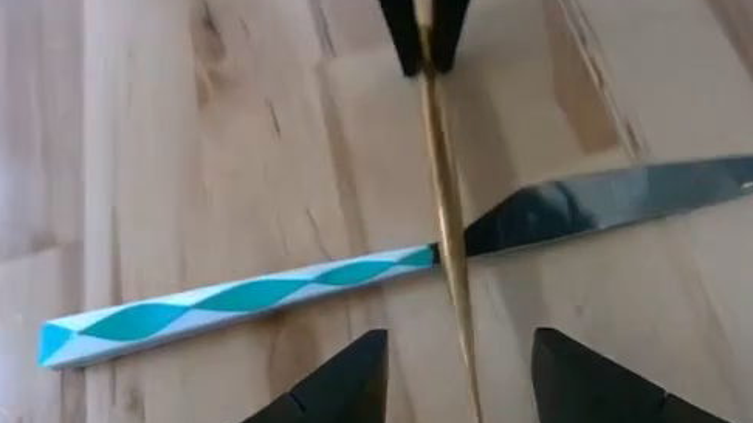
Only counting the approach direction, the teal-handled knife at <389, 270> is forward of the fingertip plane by 3.5 cm.
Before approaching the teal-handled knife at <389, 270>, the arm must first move 1.9 cm to the left and 0.7 cm up.
